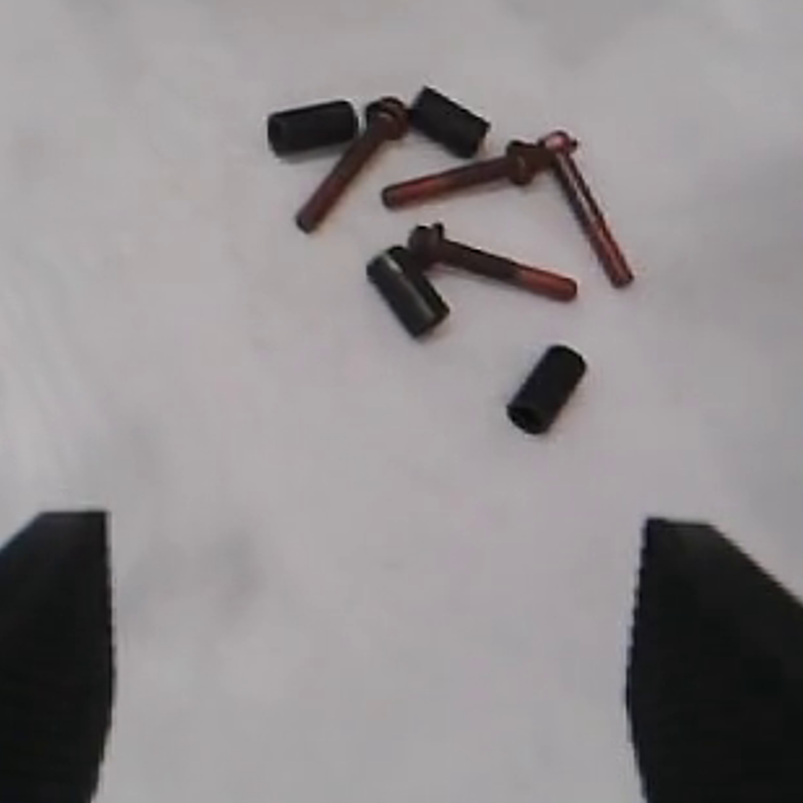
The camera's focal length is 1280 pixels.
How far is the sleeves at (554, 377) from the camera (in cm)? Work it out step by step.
Real size ≈ 3.7 cm
Edges: (520, 429), (574, 349)
Size in pixels = √((574 - 520)² + (429 - 349)²) = 97 px
Distance = focal length × real size / size in pixels = 1280 × 3.7 / 97 = 48.8 cm
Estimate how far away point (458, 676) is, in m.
0.423
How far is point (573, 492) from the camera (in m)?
0.472
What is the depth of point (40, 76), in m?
0.490
